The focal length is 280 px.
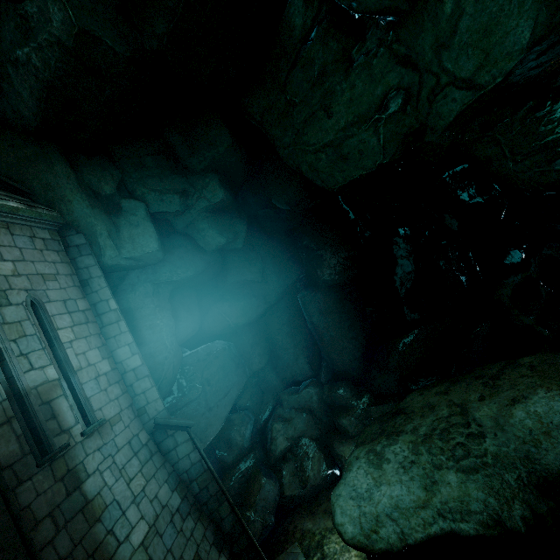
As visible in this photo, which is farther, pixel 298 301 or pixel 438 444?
pixel 298 301

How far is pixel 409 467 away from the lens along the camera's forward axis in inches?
218

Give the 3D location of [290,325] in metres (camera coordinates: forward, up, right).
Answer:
(15.38, -2.47, 0.55)

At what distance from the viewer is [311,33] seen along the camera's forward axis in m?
6.25

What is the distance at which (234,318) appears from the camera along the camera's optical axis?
1404 centimetres

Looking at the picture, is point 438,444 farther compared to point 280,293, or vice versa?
point 280,293

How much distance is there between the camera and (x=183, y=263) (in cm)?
1020

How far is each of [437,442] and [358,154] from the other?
22.0 feet

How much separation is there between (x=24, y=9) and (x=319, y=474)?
18145 millimetres

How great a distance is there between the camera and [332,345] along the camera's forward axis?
1560cm

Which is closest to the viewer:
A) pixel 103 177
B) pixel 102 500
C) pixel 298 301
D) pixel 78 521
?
pixel 78 521

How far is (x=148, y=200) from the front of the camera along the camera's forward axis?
338 inches

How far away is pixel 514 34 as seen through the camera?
3.84 m

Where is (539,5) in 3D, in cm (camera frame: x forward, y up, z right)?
(348, 341, 322)

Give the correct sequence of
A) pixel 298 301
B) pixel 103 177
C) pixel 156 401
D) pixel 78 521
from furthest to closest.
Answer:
pixel 298 301
pixel 103 177
pixel 156 401
pixel 78 521

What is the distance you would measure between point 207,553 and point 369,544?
426cm

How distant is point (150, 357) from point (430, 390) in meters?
8.13

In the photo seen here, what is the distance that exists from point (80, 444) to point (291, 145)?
8.68 m

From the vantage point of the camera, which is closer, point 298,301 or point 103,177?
point 103,177

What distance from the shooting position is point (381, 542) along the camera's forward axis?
15.5ft

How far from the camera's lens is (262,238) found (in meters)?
14.2

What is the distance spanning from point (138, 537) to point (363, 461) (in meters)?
4.79

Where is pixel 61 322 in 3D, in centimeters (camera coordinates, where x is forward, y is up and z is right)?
(632, -96, -492)
